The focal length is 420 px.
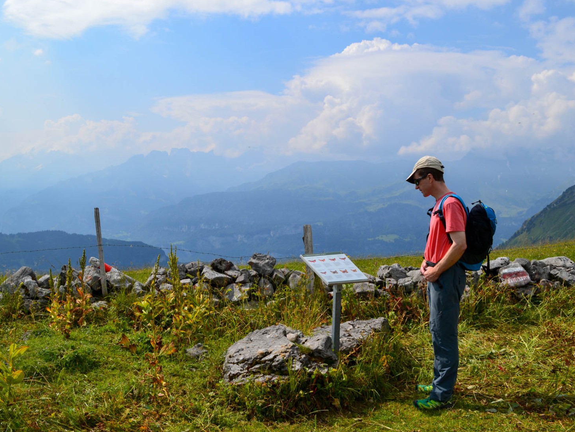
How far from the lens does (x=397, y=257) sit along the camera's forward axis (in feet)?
55.0

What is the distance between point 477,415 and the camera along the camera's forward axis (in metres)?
4.98

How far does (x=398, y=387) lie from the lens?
5.82 m

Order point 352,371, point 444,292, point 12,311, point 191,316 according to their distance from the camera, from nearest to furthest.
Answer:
point 444,292 < point 352,371 < point 191,316 < point 12,311

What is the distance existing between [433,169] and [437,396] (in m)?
2.73

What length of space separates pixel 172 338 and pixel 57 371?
5.81 ft

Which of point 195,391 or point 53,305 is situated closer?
point 195,391

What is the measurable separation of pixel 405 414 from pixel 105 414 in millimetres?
3549

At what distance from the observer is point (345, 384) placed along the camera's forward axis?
546 cm

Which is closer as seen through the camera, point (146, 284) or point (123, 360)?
point (123, 360)

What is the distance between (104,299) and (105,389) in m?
4.81

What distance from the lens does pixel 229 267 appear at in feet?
32.8

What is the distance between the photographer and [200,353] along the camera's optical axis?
652 cm

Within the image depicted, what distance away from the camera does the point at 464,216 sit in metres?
4.66

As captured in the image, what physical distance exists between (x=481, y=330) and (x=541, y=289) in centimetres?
215

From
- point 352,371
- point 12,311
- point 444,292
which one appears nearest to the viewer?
point 444,292

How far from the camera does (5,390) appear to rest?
16.3ft

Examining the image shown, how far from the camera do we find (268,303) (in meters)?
8.17

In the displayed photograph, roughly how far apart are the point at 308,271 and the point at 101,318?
13.9 feet

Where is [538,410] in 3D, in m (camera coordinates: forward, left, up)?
(5.13, -3.05, -2.36)

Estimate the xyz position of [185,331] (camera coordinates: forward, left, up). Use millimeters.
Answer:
(7059, 1705, -1937)

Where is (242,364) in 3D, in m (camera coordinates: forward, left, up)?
(5.55, 0.59, -1.95)
